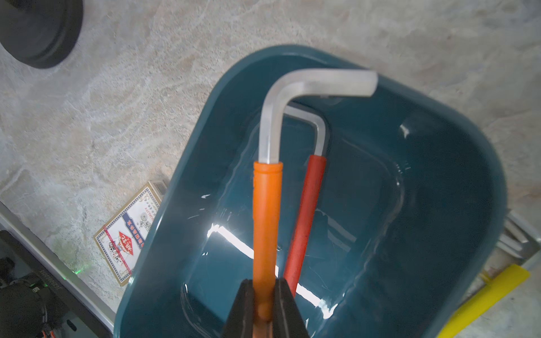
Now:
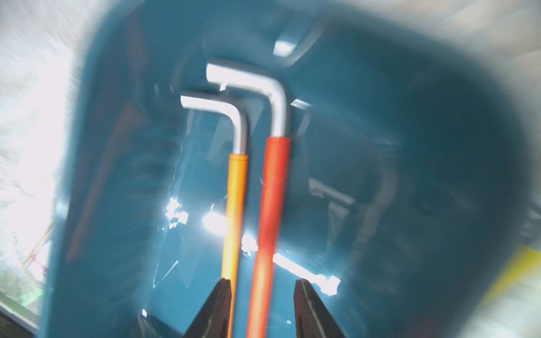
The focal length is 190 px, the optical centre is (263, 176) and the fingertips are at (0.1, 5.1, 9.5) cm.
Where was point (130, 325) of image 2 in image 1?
[175, 296]
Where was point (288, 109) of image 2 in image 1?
[326, 137]
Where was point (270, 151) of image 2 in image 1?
[311, 165]
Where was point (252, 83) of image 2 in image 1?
[305, 117]
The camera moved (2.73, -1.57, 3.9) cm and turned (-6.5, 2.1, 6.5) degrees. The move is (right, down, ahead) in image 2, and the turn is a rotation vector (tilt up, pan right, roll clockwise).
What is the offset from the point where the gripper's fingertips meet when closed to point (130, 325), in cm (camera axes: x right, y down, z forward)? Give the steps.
Match in image 1: (175, 296)
Lens distortion: small
With the camera's turn undone = (175, 296) rotated by (6.5, -2.1, -6.5) degrees = (185, 278)
Disparity in x = 185 - 130 = 55 px
Pixels from centre = 185 - 263 = -78 px
Depth = (focal length * move right - pixels from centre * move ahead) / disparity = (190 * 2.73 - (-78) * 3.9) / 55 = (518.7 - (-304.2)) / 55 = 822.9 / 55 = 15.0 cm
Right of the camera ≈ -10.6 cm
Down from the camera ≈ 11.0 cm
Offset = (right, down, depth) - fingertips = (-10.6, 11.0, 15.0) - (0.1, 5.1, 9.5) = (-10.7, 5.9, 5.5) cm
Would the fingertips close on that exact spot? no
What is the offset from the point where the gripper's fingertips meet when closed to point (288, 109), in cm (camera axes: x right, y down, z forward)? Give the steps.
Match in image 1: (326, 137)
Lens distortion: small
With the camera's turn undone = (326, 137) rotated by (6.5, -2.1, -6.5) degrees = (314, 108)
Disparity in x = 314 - 288 = 26 px
Pixels from centre = 314 - 263 = 51 px
Depth = (focal length * move right - pixels from centre * move ahead) / disparity = (190 * 2.73 - 51 * 3.9) / 26 = (518.7 - 198.9) / 26 = 319.8 / 26 = 12.3 cm
Right of the camera ≈ 1.6 cm
Down from the camera ≈ -4.0 cm
Offset = (right, down, depth) - fingertips = (1.6, -4.0, 12.3) - (0.1, 5.1, 9.5) = (1.5, -9.1, 2.8) cm
Would the fingertips close on that exact spot? no
